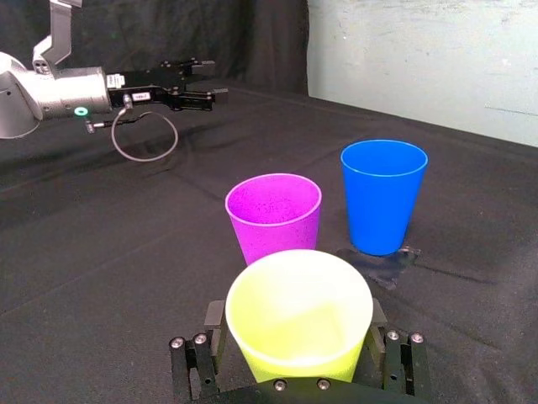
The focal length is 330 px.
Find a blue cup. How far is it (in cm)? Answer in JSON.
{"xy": [383, 195], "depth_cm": 23.8}
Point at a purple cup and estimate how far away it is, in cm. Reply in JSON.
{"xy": [274, 215], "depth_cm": 26.1}
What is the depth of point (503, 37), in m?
0.60
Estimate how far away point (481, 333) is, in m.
0.21
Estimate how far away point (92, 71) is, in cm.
40.0
